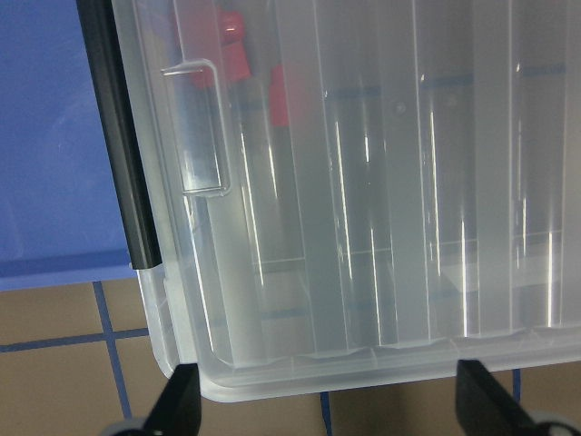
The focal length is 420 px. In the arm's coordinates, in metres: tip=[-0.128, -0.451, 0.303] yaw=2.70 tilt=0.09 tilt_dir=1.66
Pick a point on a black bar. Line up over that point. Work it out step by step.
Black bar: at (138, 241)
Where the gripper would land: (293, 219)
Error right in the image ≈ -0.108 m
Error up in the image ≈ 0.023 m (measured in the arm's xy plane; from this camera angle, the point appears below the landing spot)
Image right, in the arm's axes = (cos(yaw), sin(yaw)) = (cos(2.70), sin(2.70)) = (-0.904, 0.427)
Image up, in the arm's axes = (-sin(yaw), cos(yaw)) = (-0.427, -0.904)
Move = error right · image right + error up · image up = -0.108 · (-0.904, 0.427) + 0.023 · (-0.427, -0.904) = (0.088, -0.067) m
Target = tip + move = (-0.128, -0.451) + (0.088, -0.067) = (-0.040, -0.518) m
Distance to move = √(0.088² + (-0.067)²) = 0.111 m
Lined up to begin with (within 0.02 m)? 0.111 ≥ 0.02, so no
